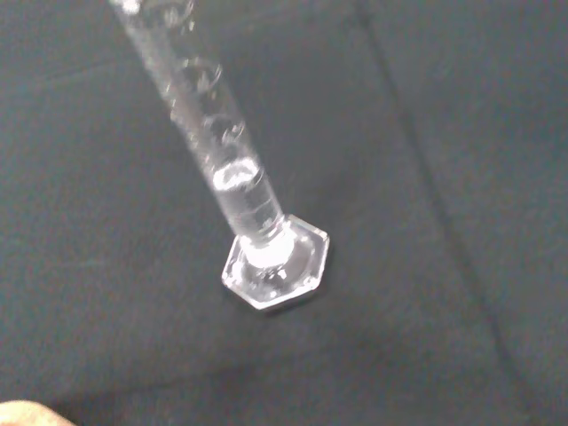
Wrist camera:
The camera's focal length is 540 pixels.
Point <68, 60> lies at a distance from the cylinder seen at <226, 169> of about thirty-eight centimetres.
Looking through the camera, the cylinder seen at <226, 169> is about twenty-four centimetres away.
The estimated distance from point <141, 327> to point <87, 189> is fourteen centimetres.
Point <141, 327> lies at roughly thirty centimetres from the camera.
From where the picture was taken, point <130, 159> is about forty-one centimetres away.
